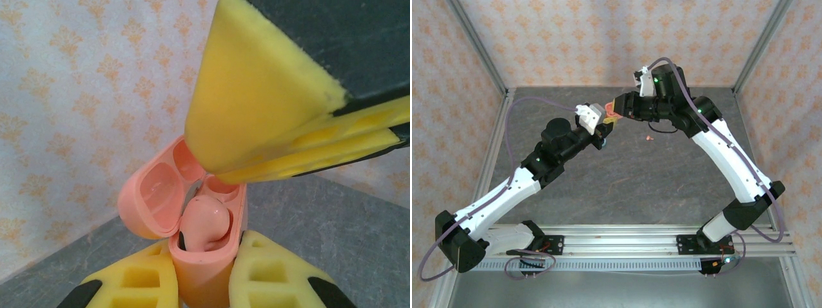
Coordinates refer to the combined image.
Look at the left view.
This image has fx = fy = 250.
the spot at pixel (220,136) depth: 61 mm
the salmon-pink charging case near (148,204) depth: 74 mm
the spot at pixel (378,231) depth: 537 mm
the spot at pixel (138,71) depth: 586 mm
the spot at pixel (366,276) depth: 453 mm
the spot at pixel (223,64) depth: 55 mm
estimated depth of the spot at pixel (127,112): 597 mm
